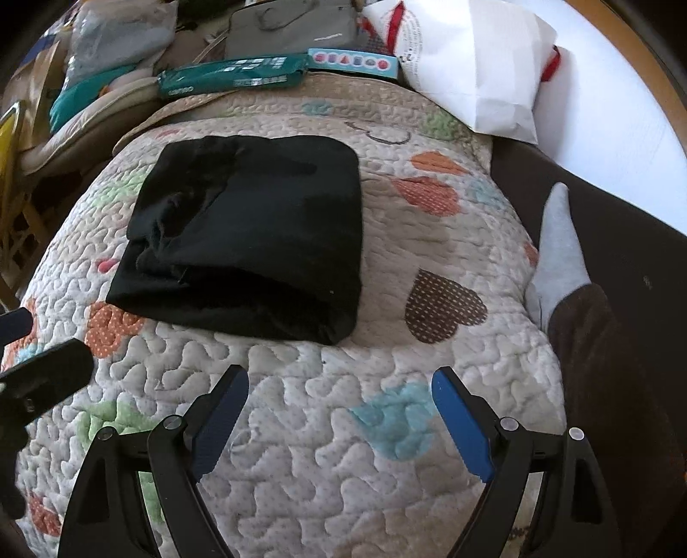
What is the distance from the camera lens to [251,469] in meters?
0.12

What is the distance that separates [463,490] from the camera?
121 mm

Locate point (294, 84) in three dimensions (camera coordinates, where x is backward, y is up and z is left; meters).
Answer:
(-0.387, 0.411, 0.087)

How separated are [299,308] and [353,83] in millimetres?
525

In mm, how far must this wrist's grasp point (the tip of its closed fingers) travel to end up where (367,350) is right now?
52

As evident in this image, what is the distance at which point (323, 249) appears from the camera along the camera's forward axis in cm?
14.8

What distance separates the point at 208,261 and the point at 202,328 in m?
0.05

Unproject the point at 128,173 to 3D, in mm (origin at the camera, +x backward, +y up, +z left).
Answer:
(-249, 171, 295)

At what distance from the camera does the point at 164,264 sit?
15.5 cm

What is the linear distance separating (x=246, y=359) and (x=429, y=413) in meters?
0.12

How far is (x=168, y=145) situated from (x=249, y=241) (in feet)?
0.50

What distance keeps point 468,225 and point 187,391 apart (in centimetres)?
31.0

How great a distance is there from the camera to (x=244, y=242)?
0.14 m

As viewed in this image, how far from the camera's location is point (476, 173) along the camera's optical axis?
37.5 cm

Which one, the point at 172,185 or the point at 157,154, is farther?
the point at 157,154

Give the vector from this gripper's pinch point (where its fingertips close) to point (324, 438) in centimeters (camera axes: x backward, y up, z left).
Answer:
(-0.8, -4.6, 1.0)

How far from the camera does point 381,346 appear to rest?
180 mm

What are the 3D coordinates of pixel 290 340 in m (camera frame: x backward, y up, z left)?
(-0.174, -0.030, 0.033)

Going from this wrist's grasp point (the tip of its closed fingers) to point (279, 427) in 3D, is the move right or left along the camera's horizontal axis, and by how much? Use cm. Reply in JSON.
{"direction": "left", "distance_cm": 3.6}

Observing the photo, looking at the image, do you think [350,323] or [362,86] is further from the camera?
[362,86]

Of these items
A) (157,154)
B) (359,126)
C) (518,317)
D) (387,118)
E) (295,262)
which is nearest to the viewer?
(295,262)

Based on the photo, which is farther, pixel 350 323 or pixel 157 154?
pixel 157 154

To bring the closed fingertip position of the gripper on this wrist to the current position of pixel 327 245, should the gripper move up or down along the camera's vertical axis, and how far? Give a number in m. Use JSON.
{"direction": "up", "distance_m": 0.066}

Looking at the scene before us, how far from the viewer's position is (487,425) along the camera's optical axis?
6.8 cm

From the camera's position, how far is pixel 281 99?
1.344ft

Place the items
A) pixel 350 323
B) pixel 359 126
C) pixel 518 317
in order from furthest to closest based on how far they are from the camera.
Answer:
pixel 359 126 > pixel 518 317 > pixel 350 323
